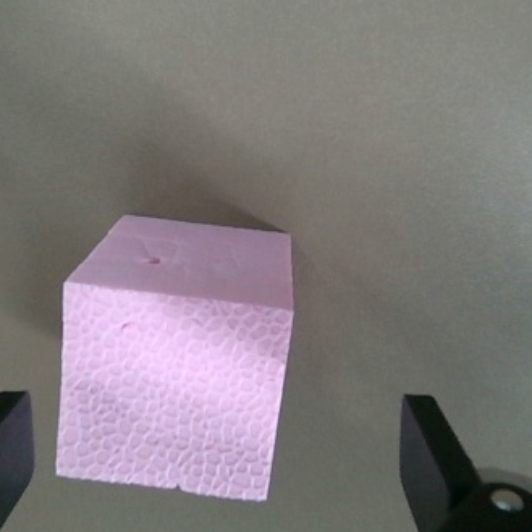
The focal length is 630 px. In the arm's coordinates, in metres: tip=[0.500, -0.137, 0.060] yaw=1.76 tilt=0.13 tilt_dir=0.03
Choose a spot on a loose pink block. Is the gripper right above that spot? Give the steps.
Loose pink block: at (178, 364)
Spot straight below the gripper: (218, 416)
Error right in the image ≈ -0.010 m
Error up in the image ≈ 0.015 m
Image right, in the arm's axes = (cos(yaw), sin(yaw)) = (cos(1.76), sin(1.76)) = (-0.188, 0.982)
Image up, in the arm's axes = (-sin(yaw), cos(yaw)) = (-0.982, -0.188)
Move = error right × image right + error up × image up = -0.010 × (-0.188, 0.982) + 0.015 × (-0.982, -0.188) = (-0.013, -0.013) m
Goal = tip + move = (0.500, -0.137) + (-0.013, -0.013) = (0.487, -0.150) m
Length of the move = √((-0.013)² + (-0.013)²) = 0.018 m
Lined up (within 0.02 m)? 0.018 < 0.02, so yes
